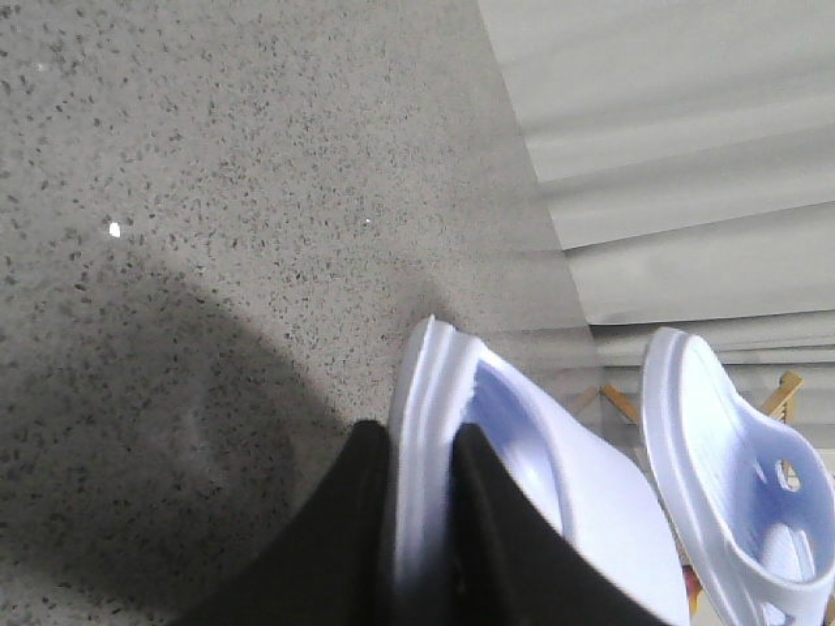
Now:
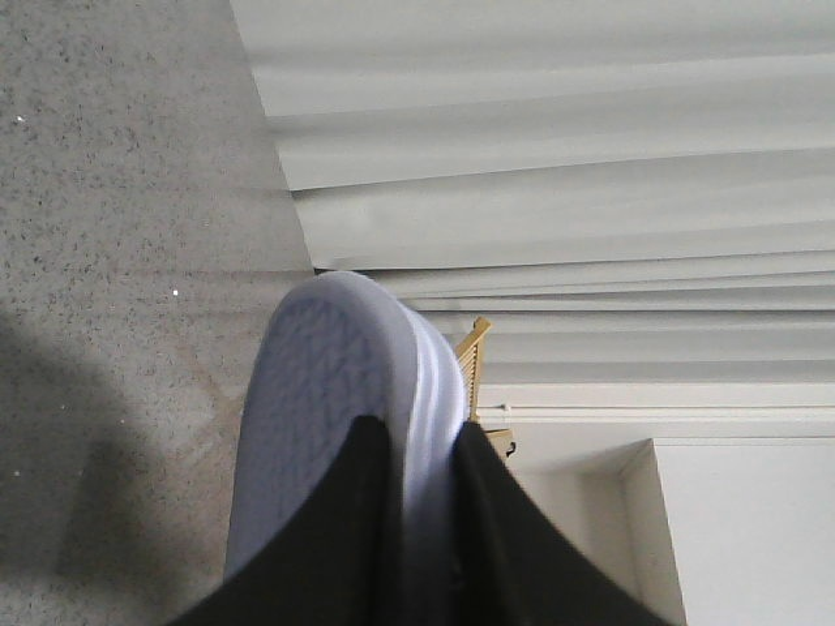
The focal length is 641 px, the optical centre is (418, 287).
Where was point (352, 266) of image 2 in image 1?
[623, 321]
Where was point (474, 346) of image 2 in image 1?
[782, 405]
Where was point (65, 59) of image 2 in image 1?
[394, 165]
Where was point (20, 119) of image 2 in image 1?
[368, 220]
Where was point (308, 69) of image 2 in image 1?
[579, 132]
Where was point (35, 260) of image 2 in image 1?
[382, 337]
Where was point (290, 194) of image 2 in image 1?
[563, 254]
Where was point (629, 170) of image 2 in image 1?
out of view
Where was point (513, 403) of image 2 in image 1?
[832, 472]
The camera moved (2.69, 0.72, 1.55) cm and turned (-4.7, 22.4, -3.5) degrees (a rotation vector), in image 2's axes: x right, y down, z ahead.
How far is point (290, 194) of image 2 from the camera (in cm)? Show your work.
Match in image 1: (563, 254)
Lens distortion: small
Corrected for the turn = (563, 254) rotated by (4.7, -22.4, 3.5) degrees = (312, 202)
Shift in x = 312 - 290 = 22 px
Pixels from centre = 312 - 418 = -106 px
Depth = (focal length * move right - pixels from centre * move ahead) / shift = (641 * 2.69 - (-106) * 1.55) / 22 = (1724.29 - (-164.3)) / 22 = 1888.59 / 22 = 85.8 cm
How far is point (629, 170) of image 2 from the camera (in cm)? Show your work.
Match in image 1: out of view, so can't triangulate
Depth by eye ~ 84.5 cm
